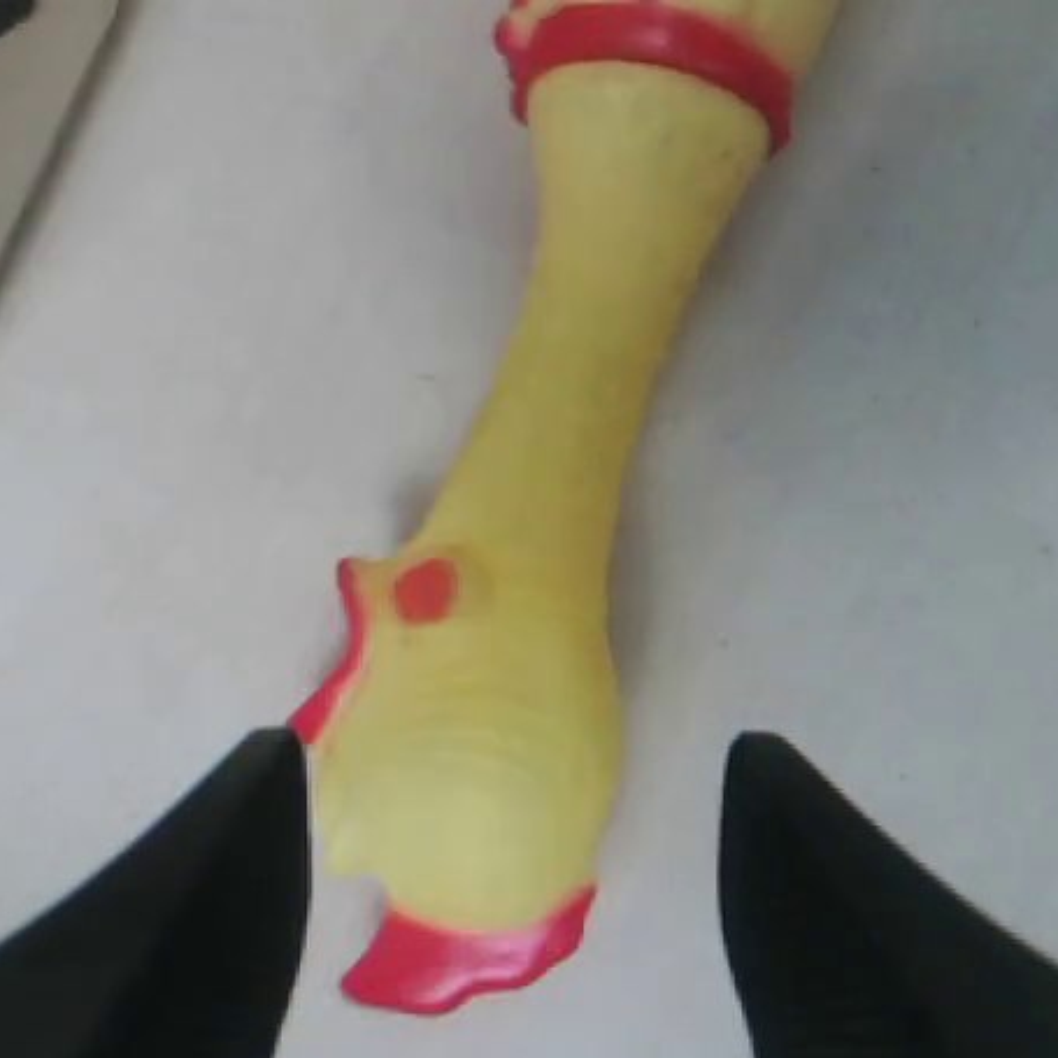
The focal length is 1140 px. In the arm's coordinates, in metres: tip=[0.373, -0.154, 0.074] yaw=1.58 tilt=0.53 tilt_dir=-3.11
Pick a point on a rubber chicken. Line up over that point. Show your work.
Rubber chicken: at (466, 726)
Going straight down, the gripper lands at: (525, 781)
Offset right in the image ≈ -0.009 m
Offset up in the image ≈ 0.008 m
Image right, in the arm's axes = (cos(yaw), sin(yaw)) = (cos(1.58), sin(1.58)) = (-0.009, 1.000)
Image up, in the arm's axes = (-sin(yaw), cos(yaw)) = (-1.000, -0.009)
Move = offset right · image right + offset up · image up = -0.009 · (-0.009, 1.000) + 0.008 · (-1.000, -0.009) = (-0.008, -0.009) m
New position = tip + move = (0.373, -0.154) + (-0.008, -0.009) = (0.365, -0.163) m
Distance to move = √((-0.008)² + (-0.009)²) = 0.012 m
Lined up before the move (within 0.02 m)? 0.012 < 0.02, so yes
